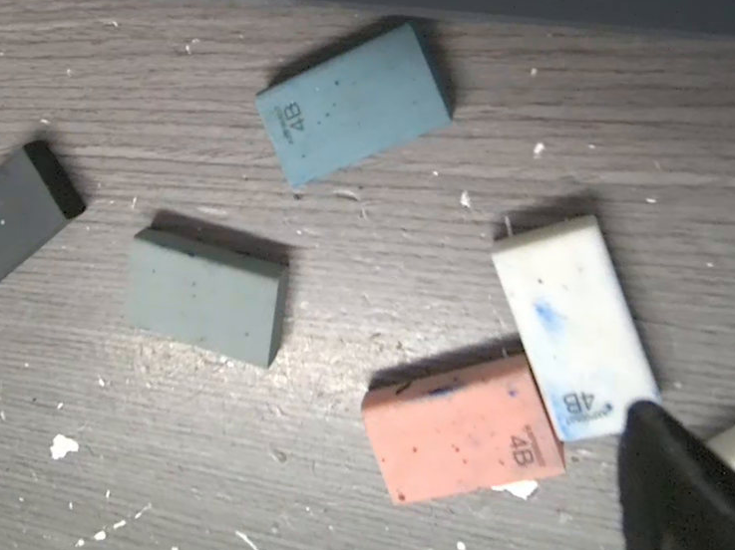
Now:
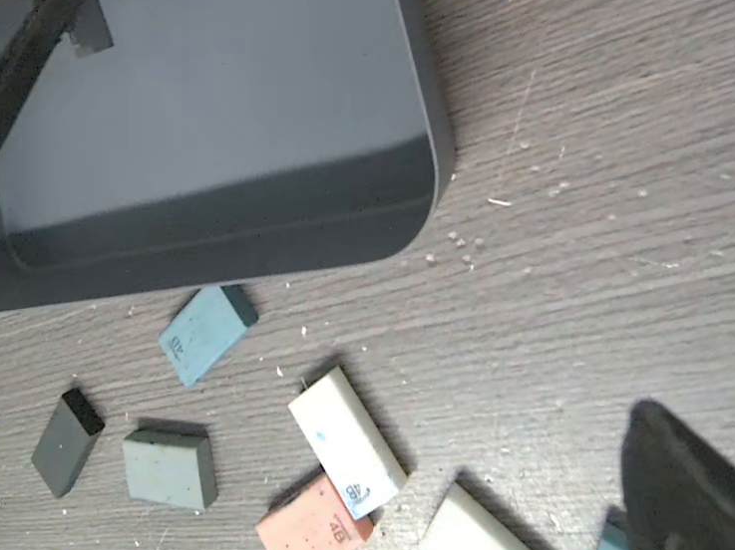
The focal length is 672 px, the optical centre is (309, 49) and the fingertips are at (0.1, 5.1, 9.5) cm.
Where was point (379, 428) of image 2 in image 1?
[636, 321]
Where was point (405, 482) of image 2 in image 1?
[662, 406]
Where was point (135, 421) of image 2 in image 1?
[148, 214]
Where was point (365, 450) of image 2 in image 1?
[622, 350]
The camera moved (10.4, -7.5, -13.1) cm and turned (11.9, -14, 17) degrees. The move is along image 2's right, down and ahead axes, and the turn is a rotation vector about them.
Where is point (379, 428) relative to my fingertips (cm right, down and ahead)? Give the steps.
In image 1: (636, 321)
Lens distortion: small
Without the rotation = (636, 321) rotated by (-11.9, 14, -17) degrees = (1045, 399)
Shift in x = 1045 - 379 = 666 px
Pixels from centre = 1045 - 309 = 736 px
Depth = (focal length * move right - pixels from centre * move ahead) / shift = (672 * 10.4 - 736 * (-13.1)) / 666 = (6988.8 - (-9641.6)) / 666 = 16630.4 / 666 = 25.0 cm
Right of the camera: about 2.6 cm
Down from the camera: about 13.2 cm
Offset = (right, down, depth) - fingertips = (2.6, 13.2, 25.0) - (0.1, 5.1, 9.5) = (2.5, 8.1, 15.5) cm
Between the fingers? no
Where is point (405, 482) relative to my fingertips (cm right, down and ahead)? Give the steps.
In image 1: (662, 406)
Lens distortion: small
Without the rotation = (662, 406) rotated by (-11.9, 14, -17) degrees = (1149, 517)
Shift in x = 1149 - 405 = 744 px
Pixels from centre = 1149 - 309 = 840 px
Depth = (focal length * move right - pixels from centre * move ahead) / shift = (672 * 10.4 - 840 * (-13.1)) / 744 = (6988.8 - (-11004)) / 744 = 17992.8 / 744 = 24.2 cm
Right of the camera: about 3.5 cm
Down from the camera: about 14.6 cm
Offset = (right, down, depth) - fingertips = (3.5, 14.6, 24.2) - (0.1, 5.1, 9.5) = (3.4, 9.5, 14.7) cm
Between the fingers? no
